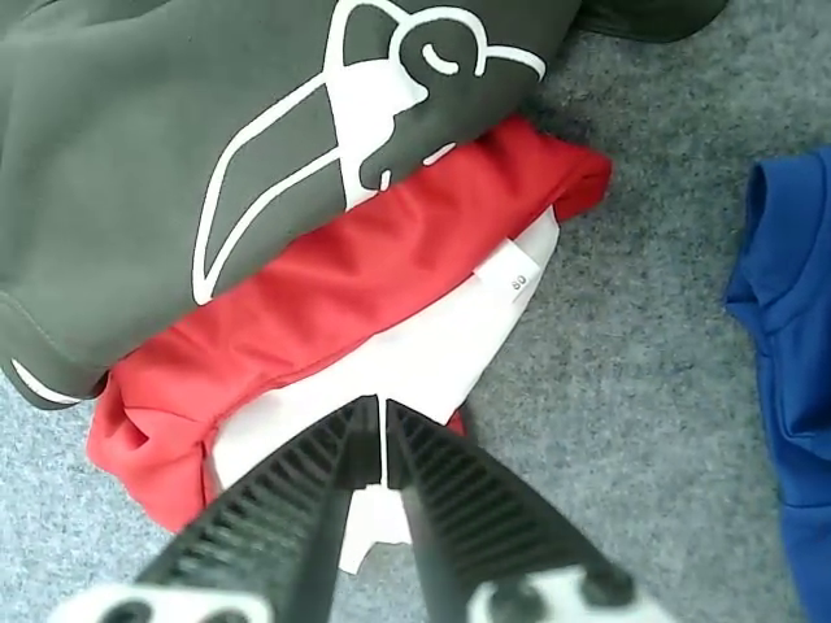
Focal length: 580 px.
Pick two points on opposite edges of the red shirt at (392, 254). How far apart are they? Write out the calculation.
Real span ≈ 19.5 cm
Endpoints: (113, 474), (545, 135)
Span in the image = √((545 - 113)² + (474 - 135)²) = 549 px
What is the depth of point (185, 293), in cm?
17.0
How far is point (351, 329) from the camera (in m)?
0.186
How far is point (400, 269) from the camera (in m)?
0.180
